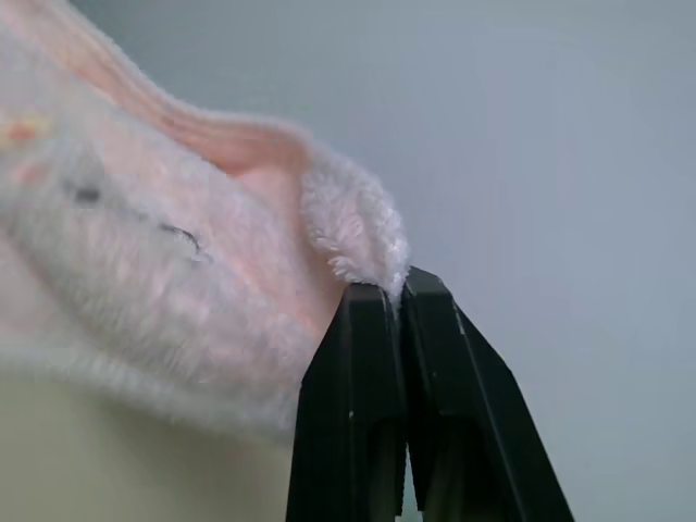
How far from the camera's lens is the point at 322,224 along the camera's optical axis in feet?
0.323

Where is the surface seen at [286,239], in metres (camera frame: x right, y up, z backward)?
(-0.014, 0.005, -0.109)

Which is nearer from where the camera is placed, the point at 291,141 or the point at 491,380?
the point at 491,380

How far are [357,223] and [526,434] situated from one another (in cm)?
5.3

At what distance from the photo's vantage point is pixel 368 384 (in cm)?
6.4

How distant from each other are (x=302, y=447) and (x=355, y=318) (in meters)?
0.023

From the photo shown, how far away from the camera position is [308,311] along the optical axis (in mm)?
100

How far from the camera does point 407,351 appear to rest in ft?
0.244

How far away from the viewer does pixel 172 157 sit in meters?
0.121

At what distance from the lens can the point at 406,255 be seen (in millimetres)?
91

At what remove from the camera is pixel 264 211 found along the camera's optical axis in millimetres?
115

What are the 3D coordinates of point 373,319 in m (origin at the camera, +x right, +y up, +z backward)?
(0.005, -0.010, -0.074)

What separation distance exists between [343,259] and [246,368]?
31 millimetres

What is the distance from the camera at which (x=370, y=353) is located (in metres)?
0.068

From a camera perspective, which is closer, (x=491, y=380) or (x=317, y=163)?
(x=491, y=380)

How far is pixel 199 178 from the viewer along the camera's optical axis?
12.0 centimetres

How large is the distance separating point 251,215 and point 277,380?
46mm

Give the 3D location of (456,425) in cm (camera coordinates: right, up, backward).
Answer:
(1.6, -2.4, -6.1)
